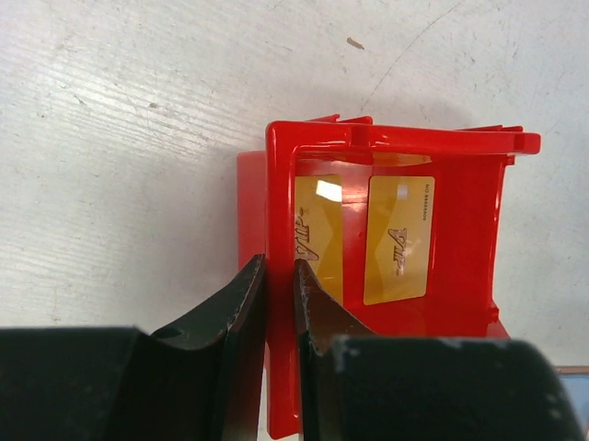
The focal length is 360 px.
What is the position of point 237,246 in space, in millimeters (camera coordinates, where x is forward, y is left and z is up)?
(214, 32, -13)

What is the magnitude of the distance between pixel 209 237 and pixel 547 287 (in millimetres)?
287

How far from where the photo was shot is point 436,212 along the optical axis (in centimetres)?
25.1

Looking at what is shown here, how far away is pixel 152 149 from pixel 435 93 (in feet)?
0.603

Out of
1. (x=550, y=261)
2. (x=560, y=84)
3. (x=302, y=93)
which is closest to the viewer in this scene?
(x=302, y=93)

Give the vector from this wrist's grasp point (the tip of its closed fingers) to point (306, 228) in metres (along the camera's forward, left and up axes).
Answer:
(0.063, -0.013, 0.015)

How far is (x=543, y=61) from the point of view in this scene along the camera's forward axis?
0.872 ft

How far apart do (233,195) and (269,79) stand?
6.9 centimetres

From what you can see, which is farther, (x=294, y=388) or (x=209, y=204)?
(x=209, y=204)

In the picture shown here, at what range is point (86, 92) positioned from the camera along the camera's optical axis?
0.583 ft

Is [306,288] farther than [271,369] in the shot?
No

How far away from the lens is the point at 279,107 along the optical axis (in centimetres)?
20.9

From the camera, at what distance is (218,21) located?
19.2cm

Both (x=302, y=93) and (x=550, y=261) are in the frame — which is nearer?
(x=302, y=93)

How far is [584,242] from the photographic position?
0.312m

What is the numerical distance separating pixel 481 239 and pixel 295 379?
0.159 m

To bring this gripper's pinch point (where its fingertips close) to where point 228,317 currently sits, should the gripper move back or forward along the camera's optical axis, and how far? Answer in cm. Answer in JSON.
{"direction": "back", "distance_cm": 6.4}

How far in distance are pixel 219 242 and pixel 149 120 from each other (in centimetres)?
7.6

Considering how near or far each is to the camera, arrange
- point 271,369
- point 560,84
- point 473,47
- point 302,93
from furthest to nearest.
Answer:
point 560,84
point 473,47
point 302,93
point 271,369

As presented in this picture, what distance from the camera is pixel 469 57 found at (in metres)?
0.245

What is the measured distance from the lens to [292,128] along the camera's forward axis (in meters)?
0.124

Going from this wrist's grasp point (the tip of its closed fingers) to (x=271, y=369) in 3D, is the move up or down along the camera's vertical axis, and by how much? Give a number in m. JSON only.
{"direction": "down", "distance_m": 0.039}

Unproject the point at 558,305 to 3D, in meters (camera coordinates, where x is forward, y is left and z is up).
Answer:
(0.314, -0.233, -0.071)

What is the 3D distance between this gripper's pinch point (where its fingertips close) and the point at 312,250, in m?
0.069

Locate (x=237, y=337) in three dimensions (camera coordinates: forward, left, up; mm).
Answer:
(74, 11, -23)

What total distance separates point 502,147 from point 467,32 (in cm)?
12.1

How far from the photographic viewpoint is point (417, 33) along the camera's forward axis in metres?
0.229
